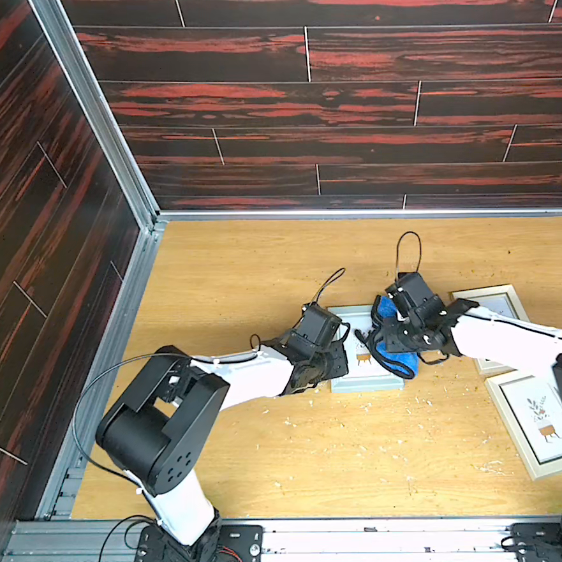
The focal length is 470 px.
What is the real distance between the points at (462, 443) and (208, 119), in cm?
84.3
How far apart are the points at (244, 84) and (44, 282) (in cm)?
53.7
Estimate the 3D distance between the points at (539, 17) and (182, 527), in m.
1.006
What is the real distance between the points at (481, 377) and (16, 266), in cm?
86.1
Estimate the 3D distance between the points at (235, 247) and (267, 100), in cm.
37.4
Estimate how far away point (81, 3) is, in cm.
84.7
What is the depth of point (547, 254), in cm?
114.7
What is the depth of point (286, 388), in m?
0.687
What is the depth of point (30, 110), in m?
0.815
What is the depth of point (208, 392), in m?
0.486
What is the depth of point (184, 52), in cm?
91.3
